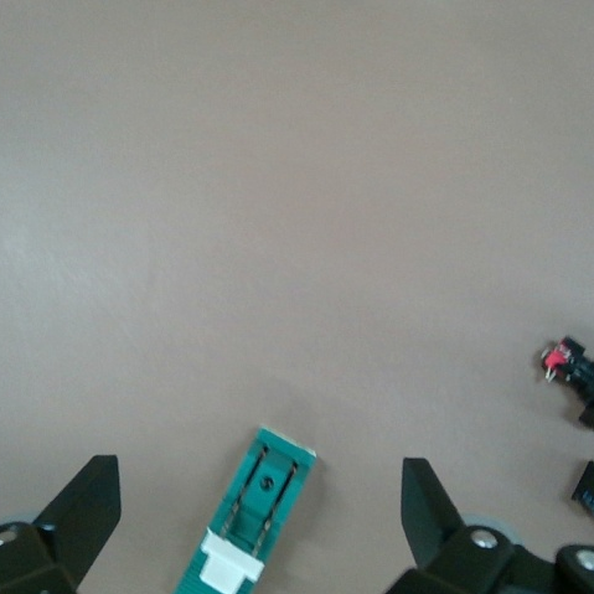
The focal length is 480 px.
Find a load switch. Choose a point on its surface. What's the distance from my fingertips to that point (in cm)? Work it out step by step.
Where the fingertips would meet: at (260, 484), depth ≈ 16.4 cm
Load switch: at (251, 518), depth ≈ 30.0 cm
Forward = object depth - fingertip depth = 30.0 - 16.4 = 13.6 cm
Right of the fingertips ≈ -1.4 cm
Down from the fingertips ≈ 7.3 cm
Total distance = √(forward² + right² + down²) = √(13.6² + (-1.4)² + 7.3²) = 15.5 cm
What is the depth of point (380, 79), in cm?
43.7
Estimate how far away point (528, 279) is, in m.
0.38
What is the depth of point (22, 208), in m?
0.40
